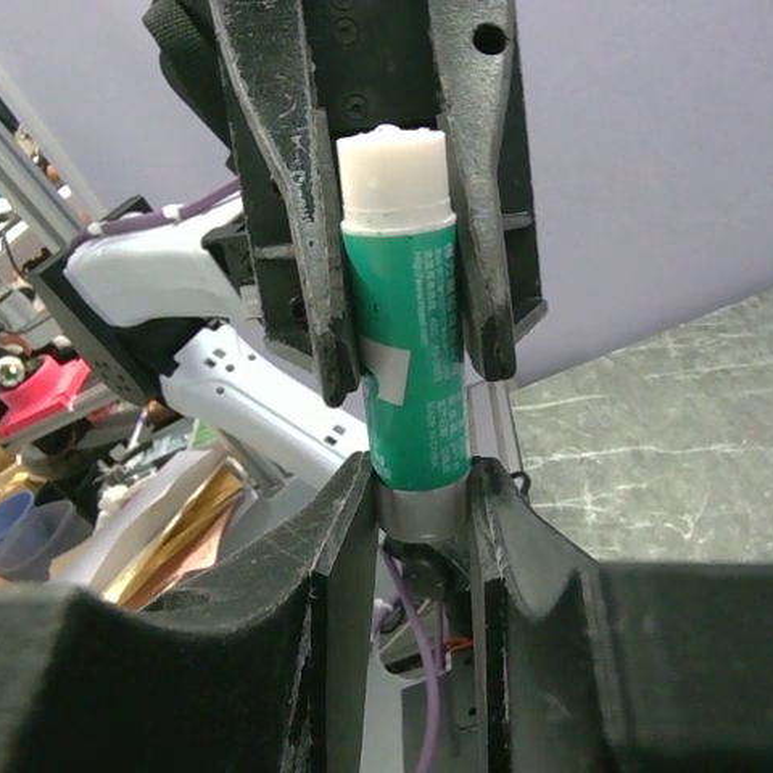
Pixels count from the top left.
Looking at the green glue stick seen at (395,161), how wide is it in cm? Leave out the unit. 1.7
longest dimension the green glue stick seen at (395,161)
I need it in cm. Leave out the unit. 7.3
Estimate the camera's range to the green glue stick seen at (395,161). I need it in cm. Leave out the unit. 10.7
